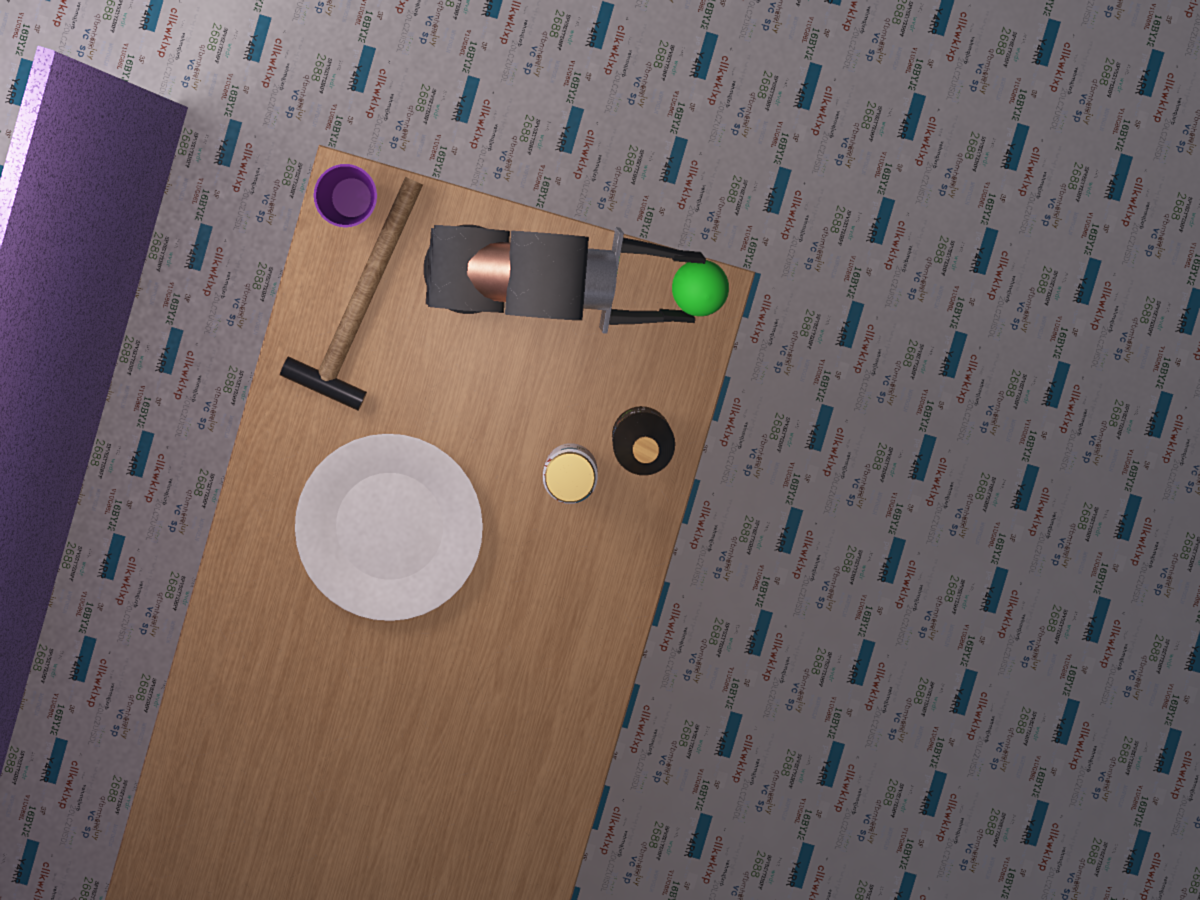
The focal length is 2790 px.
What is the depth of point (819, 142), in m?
4.161
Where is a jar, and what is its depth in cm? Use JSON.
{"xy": [570, 473], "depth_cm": 343.1}
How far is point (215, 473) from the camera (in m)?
4.189
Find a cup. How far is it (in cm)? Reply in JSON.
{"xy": [345, 195], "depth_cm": 354.9}
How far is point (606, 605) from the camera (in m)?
3.586
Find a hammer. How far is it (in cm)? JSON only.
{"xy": [356, 309], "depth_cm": 353.6}
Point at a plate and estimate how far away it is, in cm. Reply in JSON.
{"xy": [388, 527], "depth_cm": 357.5}
